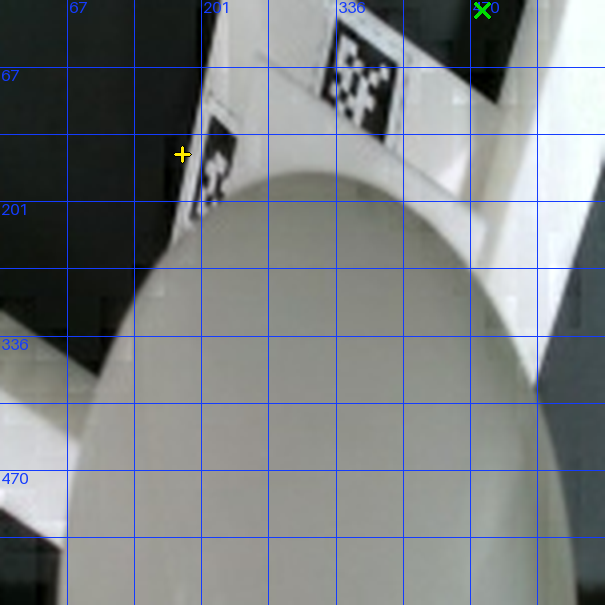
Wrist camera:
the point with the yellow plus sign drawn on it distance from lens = 0.20 m
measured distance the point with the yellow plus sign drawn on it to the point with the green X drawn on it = 0.10 m
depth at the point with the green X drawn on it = 0.20 m
